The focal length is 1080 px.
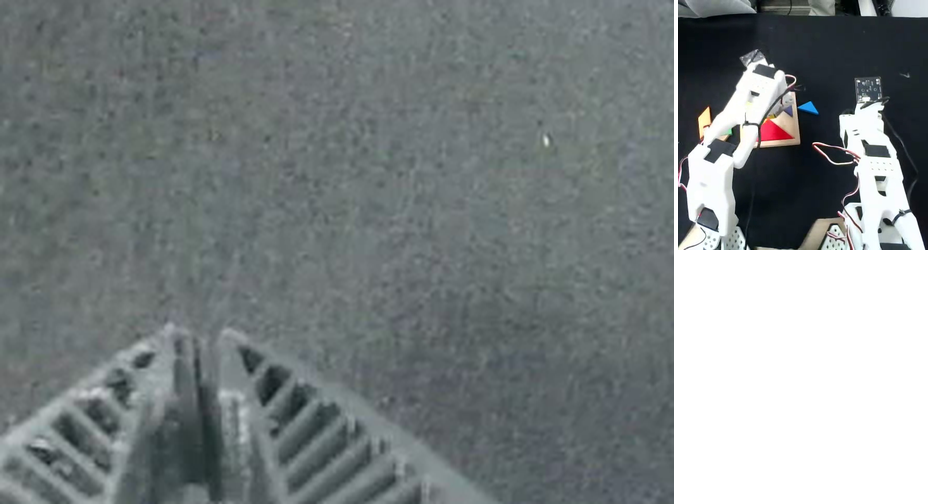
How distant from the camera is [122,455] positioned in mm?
111

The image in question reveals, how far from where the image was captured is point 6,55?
0.196 metres

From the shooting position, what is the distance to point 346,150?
199mm

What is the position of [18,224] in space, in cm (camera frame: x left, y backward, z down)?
(5.6, -18.7, -0.5)

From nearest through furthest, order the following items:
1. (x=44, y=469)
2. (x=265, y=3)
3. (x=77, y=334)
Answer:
(x=44, y=469), (x=77, y=334), (x=265, y=3)

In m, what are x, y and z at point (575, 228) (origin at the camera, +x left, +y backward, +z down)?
(-0.043, -0.199, -0.004)

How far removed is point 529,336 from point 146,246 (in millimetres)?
69

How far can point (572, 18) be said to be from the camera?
21.2 cm

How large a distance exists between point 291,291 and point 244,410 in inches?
2.74

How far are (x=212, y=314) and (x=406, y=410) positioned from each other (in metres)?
0.037

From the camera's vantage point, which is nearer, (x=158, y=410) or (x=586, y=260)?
(x=158, y=410)

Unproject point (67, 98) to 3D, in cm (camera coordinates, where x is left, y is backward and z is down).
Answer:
(4.9, -19.5, -2.8)

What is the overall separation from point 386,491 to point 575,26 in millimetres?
132

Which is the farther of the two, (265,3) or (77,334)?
(265,3)

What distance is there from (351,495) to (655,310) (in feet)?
0.352

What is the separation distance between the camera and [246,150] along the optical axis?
0.644 ft

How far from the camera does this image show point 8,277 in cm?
18.4

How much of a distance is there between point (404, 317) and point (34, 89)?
0.259 feet

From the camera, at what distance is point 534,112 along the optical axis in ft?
0.673

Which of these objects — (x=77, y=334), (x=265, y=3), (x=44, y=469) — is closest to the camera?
(x=44, y=469)

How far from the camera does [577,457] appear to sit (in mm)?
186

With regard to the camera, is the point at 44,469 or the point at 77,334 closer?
the point at 44,469

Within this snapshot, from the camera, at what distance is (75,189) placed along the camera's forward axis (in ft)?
0.624
